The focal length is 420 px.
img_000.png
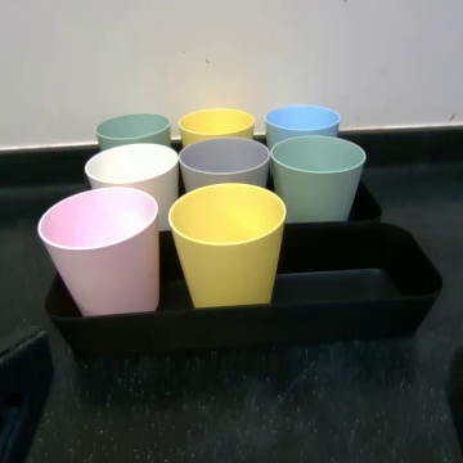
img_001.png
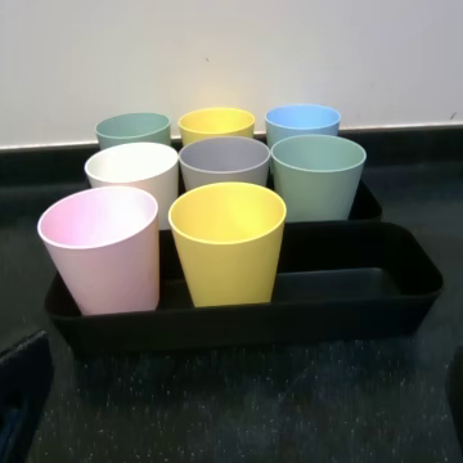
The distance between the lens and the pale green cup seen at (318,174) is 313mm.
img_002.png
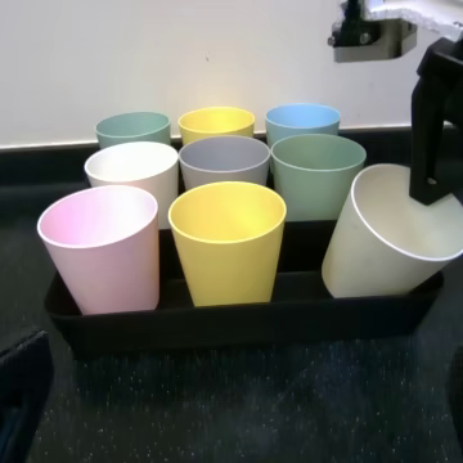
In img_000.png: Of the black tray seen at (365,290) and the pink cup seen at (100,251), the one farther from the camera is the black tray.
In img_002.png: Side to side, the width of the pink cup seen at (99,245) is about 67mm.
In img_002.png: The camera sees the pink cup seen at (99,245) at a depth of 241mm.
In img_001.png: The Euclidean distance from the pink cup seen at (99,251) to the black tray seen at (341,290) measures 189mm.
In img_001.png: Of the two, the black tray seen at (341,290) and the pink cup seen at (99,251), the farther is the black tray.
